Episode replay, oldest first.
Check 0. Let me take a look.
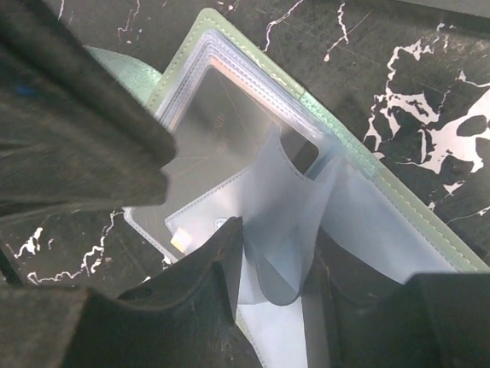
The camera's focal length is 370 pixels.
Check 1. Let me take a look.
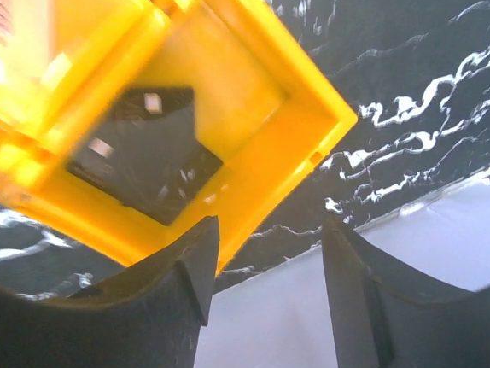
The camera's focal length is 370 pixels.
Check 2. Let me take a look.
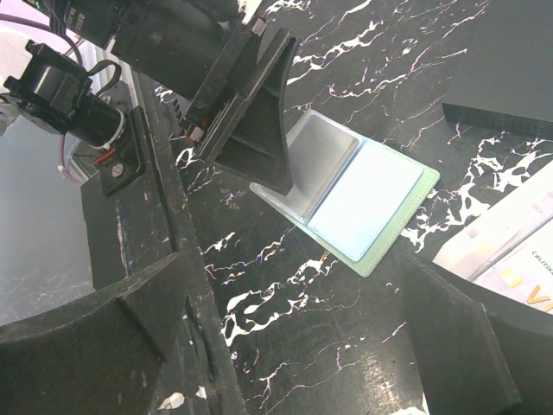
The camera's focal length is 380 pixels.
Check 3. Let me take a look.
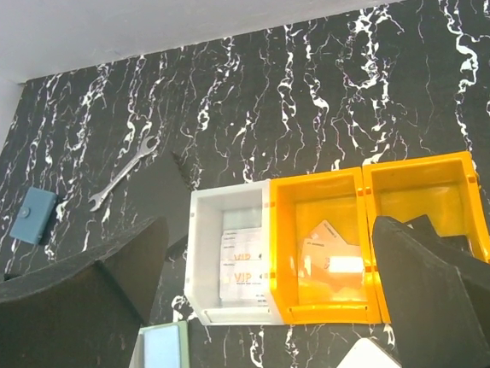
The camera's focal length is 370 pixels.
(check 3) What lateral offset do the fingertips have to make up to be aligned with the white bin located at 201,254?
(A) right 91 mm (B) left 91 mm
(B) left 91 mm
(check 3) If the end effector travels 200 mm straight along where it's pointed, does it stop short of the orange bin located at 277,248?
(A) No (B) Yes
(A) No
